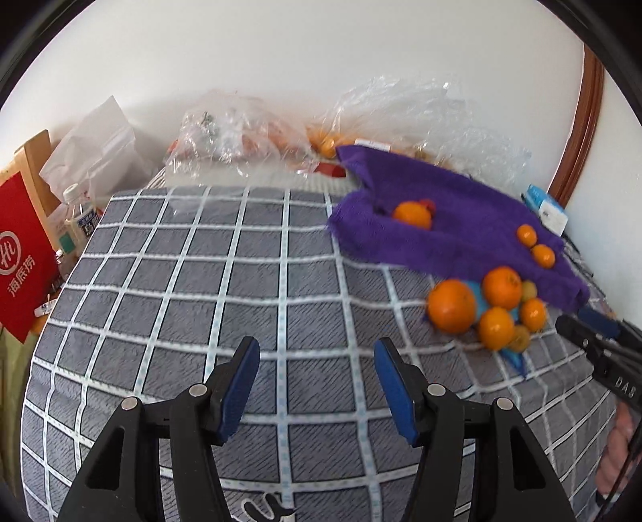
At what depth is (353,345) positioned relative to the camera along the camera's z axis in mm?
144

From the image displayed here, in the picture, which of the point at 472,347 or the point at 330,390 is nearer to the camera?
the point at 330,390

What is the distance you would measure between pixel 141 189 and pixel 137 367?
203 mm

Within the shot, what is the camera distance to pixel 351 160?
26.7 centimetres

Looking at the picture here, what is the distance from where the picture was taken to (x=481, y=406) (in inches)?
2.52

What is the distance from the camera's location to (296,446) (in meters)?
0.10

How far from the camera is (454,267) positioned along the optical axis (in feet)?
0.63

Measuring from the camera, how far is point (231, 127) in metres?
0.26

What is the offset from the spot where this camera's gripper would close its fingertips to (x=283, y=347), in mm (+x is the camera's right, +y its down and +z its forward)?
(-19, 6, 11)

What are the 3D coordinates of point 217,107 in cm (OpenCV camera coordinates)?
(-13.9, -24.0, 26.4)

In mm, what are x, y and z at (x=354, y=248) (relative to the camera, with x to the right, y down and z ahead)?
(31, -24, 201)

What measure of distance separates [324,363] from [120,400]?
0.12 metres

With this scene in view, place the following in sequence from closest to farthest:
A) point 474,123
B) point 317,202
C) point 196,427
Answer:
point 196,427 < point 317,202 < point 474,123

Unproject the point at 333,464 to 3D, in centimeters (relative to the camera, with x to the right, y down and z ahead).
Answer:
(0.8, 9.2, 9.7)

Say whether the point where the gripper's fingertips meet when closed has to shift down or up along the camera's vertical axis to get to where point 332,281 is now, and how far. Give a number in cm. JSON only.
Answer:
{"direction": "up", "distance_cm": 3.3}

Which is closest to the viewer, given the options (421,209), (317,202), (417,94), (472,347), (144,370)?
(144,370)

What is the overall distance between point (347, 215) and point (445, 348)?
0.421ft

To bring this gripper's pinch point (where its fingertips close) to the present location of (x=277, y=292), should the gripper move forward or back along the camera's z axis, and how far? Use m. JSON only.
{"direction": "forward", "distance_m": 0.038}

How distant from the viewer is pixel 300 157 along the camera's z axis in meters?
0.24

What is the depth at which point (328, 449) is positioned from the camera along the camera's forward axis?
0.10 metres

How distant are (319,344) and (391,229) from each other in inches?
4.06

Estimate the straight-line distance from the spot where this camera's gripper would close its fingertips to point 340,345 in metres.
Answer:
0.02

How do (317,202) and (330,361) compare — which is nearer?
(330,361)

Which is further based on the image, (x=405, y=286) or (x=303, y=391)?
(x=405, y=286)

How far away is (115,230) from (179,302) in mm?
126

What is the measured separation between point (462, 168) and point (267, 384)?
0.43 meters

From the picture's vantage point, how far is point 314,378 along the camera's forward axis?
13.0cm
